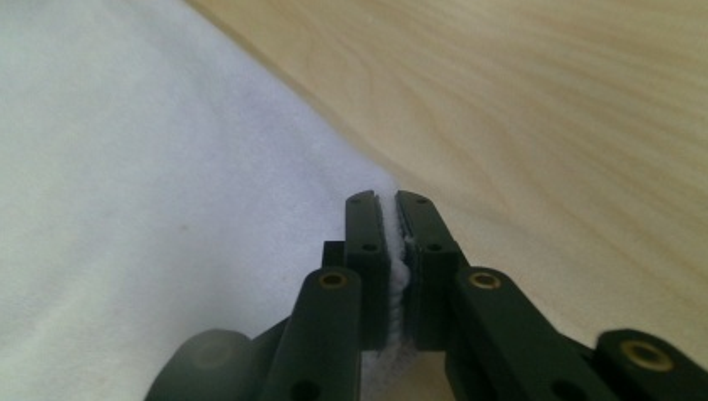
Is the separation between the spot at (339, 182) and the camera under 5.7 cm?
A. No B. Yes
A
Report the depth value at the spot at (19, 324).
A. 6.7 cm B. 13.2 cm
B
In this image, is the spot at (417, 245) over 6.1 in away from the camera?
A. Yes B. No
B
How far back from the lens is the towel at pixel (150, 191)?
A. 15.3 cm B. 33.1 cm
A
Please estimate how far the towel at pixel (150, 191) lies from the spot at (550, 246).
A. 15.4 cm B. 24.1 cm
A
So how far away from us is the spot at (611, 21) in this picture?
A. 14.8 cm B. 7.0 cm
A
